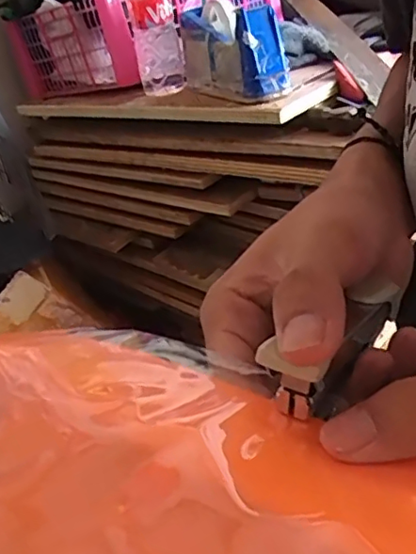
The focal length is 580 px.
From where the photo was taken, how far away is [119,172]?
886mm

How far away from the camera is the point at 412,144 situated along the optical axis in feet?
0.819

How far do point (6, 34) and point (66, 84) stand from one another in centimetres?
11.4

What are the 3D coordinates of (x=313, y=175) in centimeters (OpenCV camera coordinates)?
(12.1, -11.7, 65.6)

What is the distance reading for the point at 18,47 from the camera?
0.921 metres

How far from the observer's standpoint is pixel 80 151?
931 mm

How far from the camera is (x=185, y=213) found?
2.749 feet

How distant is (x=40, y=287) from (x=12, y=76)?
14.75 inches

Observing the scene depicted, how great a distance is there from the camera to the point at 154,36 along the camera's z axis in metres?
0.765

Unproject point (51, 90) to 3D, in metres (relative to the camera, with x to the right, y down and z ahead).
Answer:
(-0.263, -0.313, 0.962)

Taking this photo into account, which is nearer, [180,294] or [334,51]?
[334,51]

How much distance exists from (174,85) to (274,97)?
7.88 inches

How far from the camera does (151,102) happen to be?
771mm

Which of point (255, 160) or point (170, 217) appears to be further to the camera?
point (170, 217)

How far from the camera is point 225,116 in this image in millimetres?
692

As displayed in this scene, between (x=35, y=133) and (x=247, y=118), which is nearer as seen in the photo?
(x=247, y=118)

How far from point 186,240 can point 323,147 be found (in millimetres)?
338

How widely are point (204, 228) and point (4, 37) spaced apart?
0.433m

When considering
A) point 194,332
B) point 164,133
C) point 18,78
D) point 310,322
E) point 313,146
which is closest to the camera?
point 310,322

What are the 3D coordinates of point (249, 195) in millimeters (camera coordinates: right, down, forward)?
(57, -112, 786)

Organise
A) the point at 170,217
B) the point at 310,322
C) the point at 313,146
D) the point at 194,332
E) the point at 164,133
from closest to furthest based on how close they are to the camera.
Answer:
the point at 310,322 < the point at 313,146 < the point at 164,133 < the point at 170,217 < the point at 194,332

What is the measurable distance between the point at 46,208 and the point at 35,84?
0.703 ft

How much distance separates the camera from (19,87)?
0.976 metres
